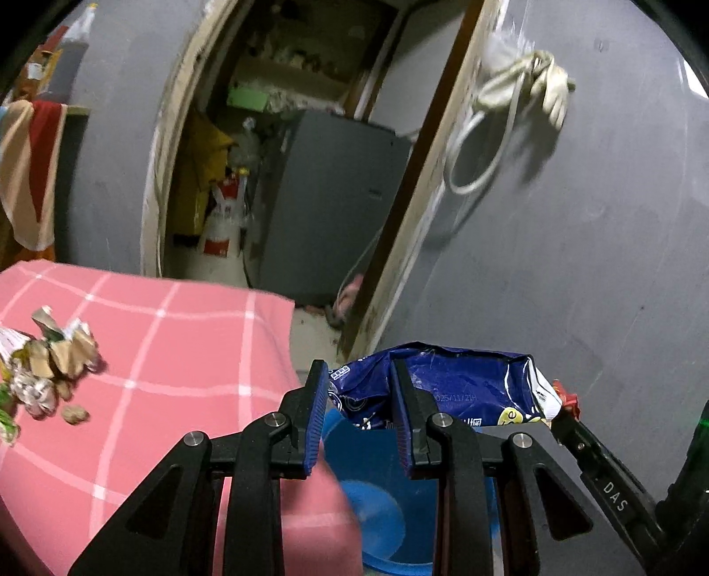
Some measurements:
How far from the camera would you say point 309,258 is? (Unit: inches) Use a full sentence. The photo places point 309,258 at a depth of 43 in.
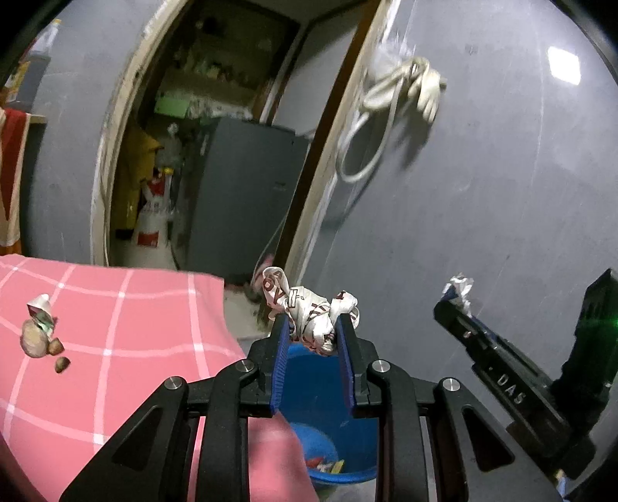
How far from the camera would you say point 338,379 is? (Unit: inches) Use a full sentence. The photo places point 338,379 at a depth of 17 in.
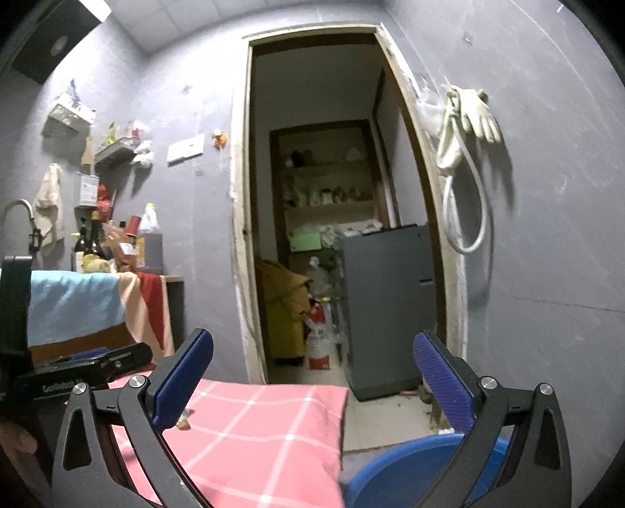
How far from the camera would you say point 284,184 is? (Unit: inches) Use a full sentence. The photo places point 284,184 at a depth of 82 in.
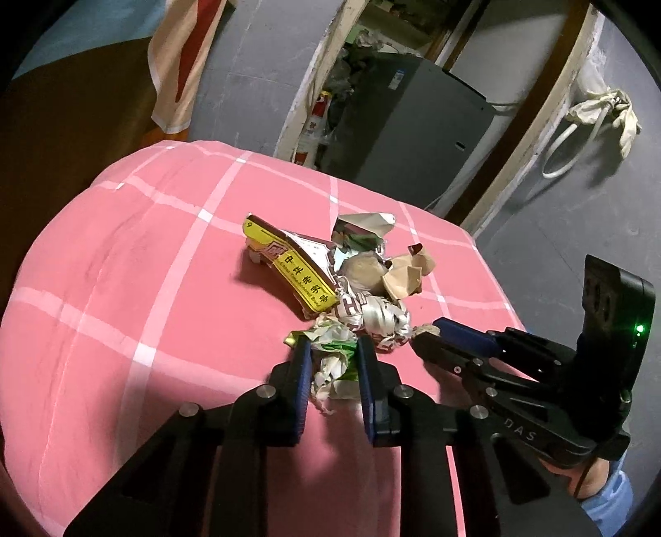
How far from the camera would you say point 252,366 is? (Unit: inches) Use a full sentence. The photo places point 252,366 at a depth of 4 in.
